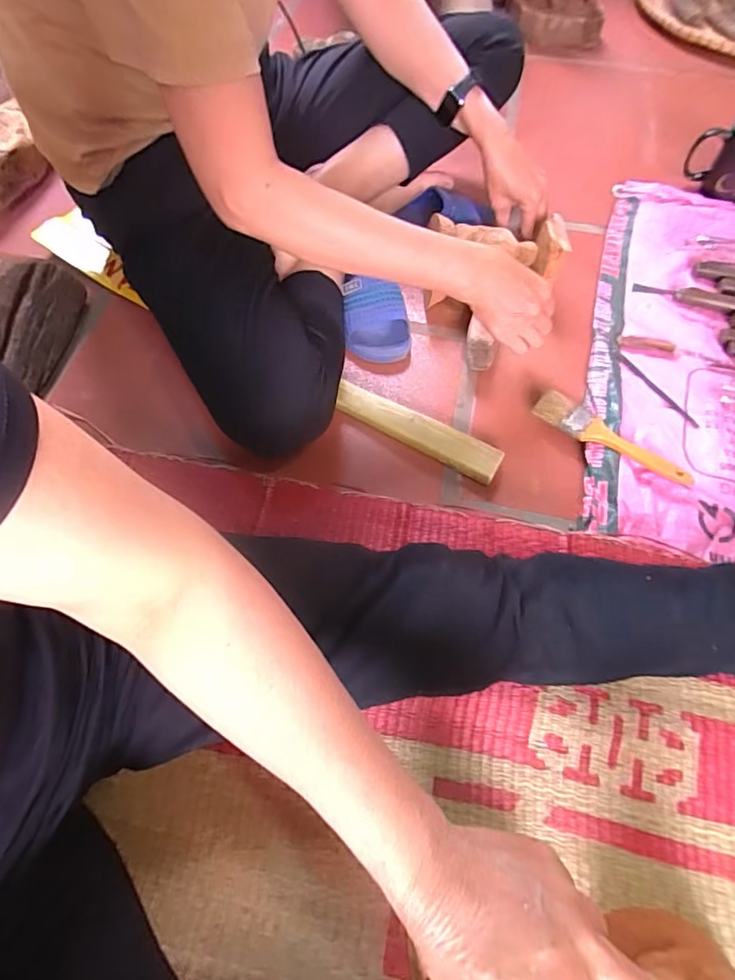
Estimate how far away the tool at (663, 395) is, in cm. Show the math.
Edges: (617, 355), (698, 428)
Actual span across the line of sight ≈ 13.3 cm
Span in the image = √((698 − 617)² + (428 − 355)²) = 109 px
Focal length ≈ 500 px
Distance from the camera = focal length × actual span ÷ span in the image = 500 × 13.3 ÷ 109 = 61.0 cm
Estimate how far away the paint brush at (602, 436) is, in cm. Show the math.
Edges: (538, 398), (691, 486)
Actual span across the line of sight ≈ 20.1 cm
Span in the image = √((691 − 538)² + (486 − 398)²) = 177 px
Distance from the camera = focal length × actual span ÷ span in the image = 500 × 20.1 ÷ 177 = 56.8 cm
